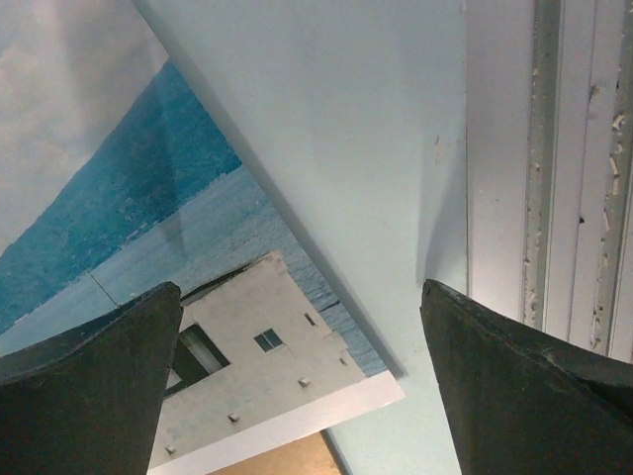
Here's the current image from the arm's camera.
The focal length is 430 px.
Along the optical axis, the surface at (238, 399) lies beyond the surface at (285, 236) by 3.0 centimetres.
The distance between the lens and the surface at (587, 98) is 13.4 centimetres.
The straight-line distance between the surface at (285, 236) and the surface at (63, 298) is 10.3 centimetres.
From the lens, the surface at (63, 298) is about 17.6 centimetres away.
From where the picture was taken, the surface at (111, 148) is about 14.9 centimetres away.
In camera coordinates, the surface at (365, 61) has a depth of 12.9 centimetres.
